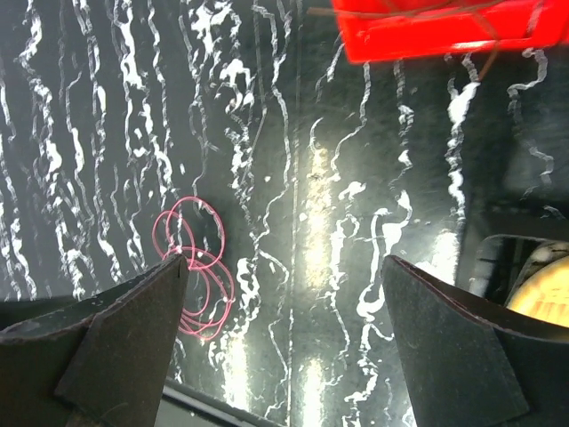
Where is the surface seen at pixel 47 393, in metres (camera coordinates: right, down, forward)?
(-0.044, 0.032, 0.063)

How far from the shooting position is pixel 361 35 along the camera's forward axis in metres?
0.219

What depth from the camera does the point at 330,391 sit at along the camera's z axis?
1.174ft

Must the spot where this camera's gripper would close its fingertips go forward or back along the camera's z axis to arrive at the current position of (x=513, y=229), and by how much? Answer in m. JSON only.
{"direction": "forward", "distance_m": 0.042}

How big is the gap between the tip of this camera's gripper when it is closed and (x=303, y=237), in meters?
0.177

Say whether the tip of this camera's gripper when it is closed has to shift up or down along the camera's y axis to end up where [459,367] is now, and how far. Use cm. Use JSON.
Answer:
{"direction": "down", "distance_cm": 1.7}

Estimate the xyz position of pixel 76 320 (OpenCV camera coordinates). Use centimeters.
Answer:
(-4.9, 2.4, 7.9)

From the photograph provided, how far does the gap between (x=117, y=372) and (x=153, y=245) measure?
1.144ft

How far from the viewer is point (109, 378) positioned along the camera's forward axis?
84 millimetres

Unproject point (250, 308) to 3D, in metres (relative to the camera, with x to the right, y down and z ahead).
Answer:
(-0.041, 0.098, 0.376)

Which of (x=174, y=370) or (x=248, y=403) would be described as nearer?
(x=248, y=403)

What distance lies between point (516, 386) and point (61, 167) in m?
0.528

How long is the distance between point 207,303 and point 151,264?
3.50 inches

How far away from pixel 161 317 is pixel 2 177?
1.881 feet

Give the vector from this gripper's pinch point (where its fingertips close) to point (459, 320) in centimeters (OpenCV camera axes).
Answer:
(4.3, 0.5, -6.6)

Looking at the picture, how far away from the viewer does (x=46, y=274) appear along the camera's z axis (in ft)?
1.769

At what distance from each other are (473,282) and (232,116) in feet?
0.811

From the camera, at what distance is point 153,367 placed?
0.110 meters

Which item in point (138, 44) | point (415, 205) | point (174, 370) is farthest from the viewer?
point (174, 370)

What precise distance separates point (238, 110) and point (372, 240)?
168mm

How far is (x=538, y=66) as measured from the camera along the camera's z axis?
8.66 inches

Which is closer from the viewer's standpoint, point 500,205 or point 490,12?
point 490,12

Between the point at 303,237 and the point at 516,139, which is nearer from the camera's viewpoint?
the point at 516,139

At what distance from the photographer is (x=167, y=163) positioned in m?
0.374

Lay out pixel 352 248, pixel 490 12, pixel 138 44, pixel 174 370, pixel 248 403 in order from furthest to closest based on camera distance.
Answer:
pixel 174 370
pixel 248 403
pixel 138 44
pixel 352 248
pixel 490 12

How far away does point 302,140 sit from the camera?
301 millimetres

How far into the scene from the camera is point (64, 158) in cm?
44.9
